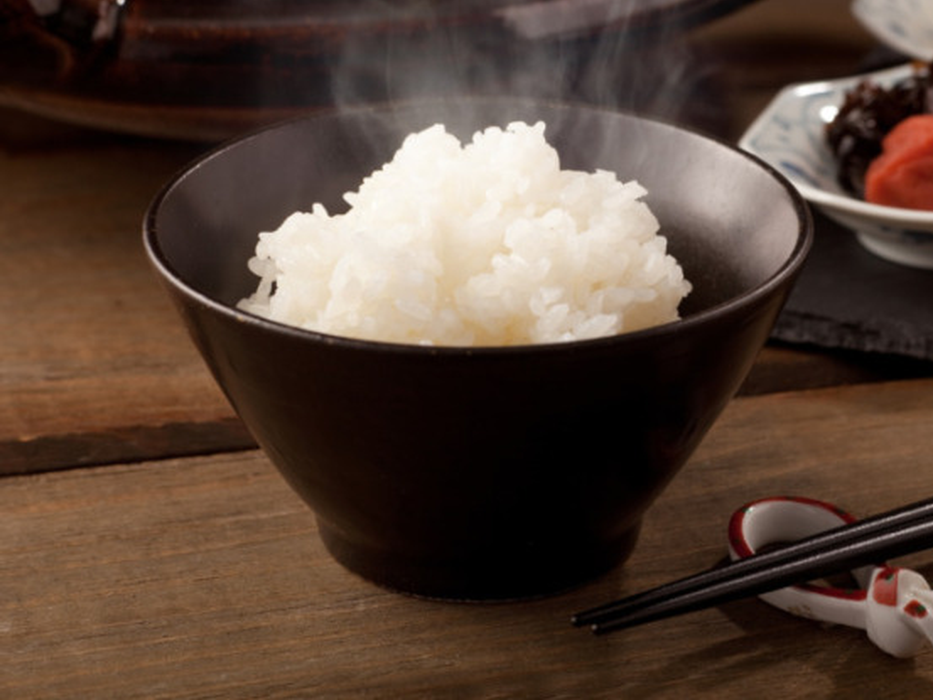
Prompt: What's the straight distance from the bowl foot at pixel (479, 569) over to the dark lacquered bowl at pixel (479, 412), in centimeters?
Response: 4.6

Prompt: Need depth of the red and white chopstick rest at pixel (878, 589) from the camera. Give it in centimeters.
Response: 37.9

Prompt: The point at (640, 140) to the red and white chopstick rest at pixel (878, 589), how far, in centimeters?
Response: 10.3

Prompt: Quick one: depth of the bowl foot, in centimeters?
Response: 39.0

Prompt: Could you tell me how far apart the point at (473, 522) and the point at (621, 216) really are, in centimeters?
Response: 6.2

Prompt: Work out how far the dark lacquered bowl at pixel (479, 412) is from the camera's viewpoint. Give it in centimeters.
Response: 35.6

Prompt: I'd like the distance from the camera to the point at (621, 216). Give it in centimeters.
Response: 38.8

